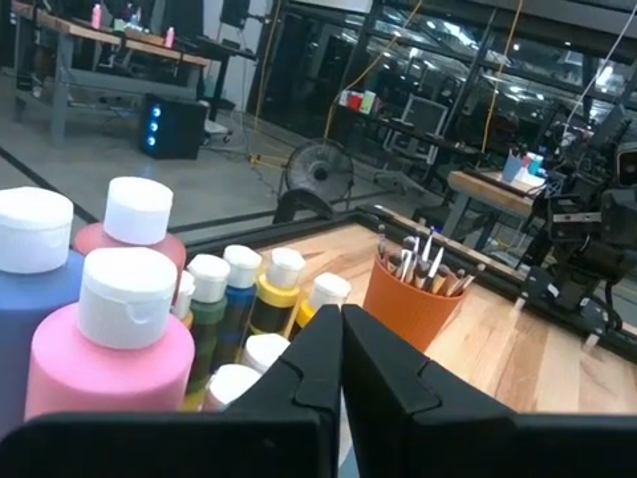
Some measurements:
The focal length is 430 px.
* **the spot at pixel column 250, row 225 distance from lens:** 2.77 m.
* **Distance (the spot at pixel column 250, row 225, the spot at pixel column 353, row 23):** 2.69 m.
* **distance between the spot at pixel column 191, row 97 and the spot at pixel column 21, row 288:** 3.63 m.
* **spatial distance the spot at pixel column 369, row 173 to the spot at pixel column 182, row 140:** 1.92 m.
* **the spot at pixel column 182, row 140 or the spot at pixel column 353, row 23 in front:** The spot at pixel column 182, row 140.
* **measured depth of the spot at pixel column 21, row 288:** 0.14 m.
